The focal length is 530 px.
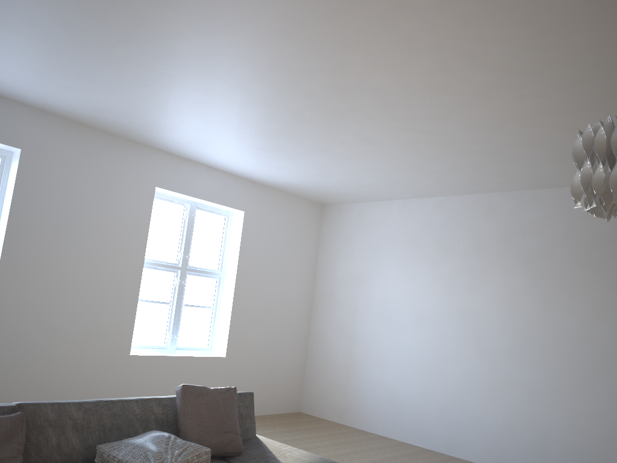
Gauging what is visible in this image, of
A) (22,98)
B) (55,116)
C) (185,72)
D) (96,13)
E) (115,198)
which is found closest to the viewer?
(96,13)

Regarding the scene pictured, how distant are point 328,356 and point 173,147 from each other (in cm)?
328

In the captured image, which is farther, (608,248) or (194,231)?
(194,231)

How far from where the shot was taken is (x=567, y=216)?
5.18 m

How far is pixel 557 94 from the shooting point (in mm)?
3292

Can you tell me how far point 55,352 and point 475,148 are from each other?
4.05 m

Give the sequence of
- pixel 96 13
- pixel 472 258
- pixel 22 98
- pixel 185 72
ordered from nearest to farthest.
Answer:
pixel 96 13 < pixel 185 72 < pixel 22 98 < pixel 472 258

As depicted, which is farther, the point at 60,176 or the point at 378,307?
the point at 378,307

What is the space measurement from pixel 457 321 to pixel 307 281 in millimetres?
2159

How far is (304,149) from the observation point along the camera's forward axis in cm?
496

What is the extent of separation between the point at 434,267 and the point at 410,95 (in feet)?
9.60

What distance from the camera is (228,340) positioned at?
20.3 feet

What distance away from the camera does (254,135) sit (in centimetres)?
474

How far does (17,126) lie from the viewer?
4551 mm

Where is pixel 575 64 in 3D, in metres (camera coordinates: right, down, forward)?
(1.45, -0.96, 2.91)

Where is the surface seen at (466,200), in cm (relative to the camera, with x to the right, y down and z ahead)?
(176, -44, 594)

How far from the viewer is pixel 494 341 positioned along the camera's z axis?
544 centimetres

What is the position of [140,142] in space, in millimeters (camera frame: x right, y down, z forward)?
(-1680, -974, 5349)

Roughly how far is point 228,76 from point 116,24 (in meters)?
0.78

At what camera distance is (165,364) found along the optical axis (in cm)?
557

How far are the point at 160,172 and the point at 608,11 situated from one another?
4.28 meters

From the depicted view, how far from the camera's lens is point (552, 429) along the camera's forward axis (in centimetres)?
494

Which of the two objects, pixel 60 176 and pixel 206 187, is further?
pixel 206 187
